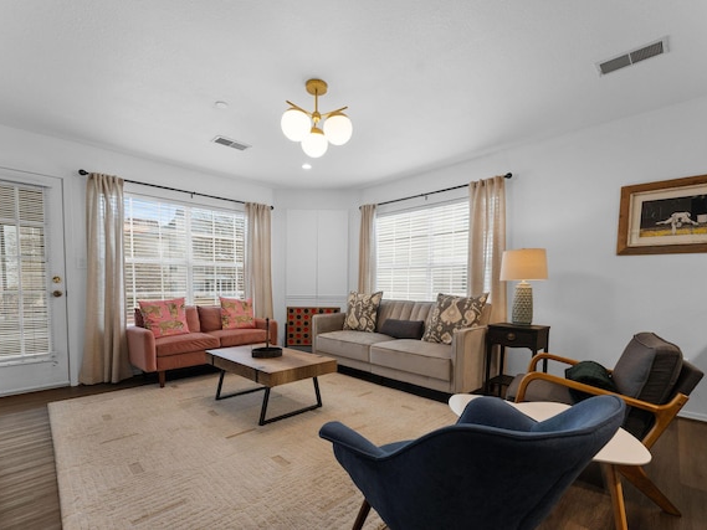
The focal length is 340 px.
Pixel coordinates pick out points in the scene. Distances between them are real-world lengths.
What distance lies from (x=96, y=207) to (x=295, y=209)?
8.52ft

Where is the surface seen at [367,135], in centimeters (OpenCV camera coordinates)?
(14, -129, 343)

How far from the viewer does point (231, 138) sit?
3.54 meters

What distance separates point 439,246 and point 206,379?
3.21 metres

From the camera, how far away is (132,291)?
413 cm

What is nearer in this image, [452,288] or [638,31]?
[638,31]

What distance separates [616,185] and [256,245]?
14.3ft

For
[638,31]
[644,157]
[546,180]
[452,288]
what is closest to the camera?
[638,31]

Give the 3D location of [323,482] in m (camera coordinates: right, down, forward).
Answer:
(-0.16, 1.20, 1.89)

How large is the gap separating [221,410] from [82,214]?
2643 millimetres

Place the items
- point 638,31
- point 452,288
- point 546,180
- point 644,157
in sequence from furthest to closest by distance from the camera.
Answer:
1. point 452,288
2. point 546,180
3. point 644,157
4. point 638,31

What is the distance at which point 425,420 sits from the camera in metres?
2.70

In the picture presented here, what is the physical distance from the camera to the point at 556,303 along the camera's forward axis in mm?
3422

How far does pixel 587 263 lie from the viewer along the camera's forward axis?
323 cm

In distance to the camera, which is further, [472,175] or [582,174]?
[472,175]

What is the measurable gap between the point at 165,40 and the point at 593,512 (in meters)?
3.45

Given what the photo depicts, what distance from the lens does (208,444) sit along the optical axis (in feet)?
7.54

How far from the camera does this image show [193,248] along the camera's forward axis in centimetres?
467

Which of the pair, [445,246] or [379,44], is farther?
[445,246]

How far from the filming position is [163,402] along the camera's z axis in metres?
3.08

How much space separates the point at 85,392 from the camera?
134 inches

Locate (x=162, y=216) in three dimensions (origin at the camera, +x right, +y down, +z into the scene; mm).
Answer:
(-2414, -614, 4410)

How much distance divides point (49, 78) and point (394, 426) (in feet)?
11.6
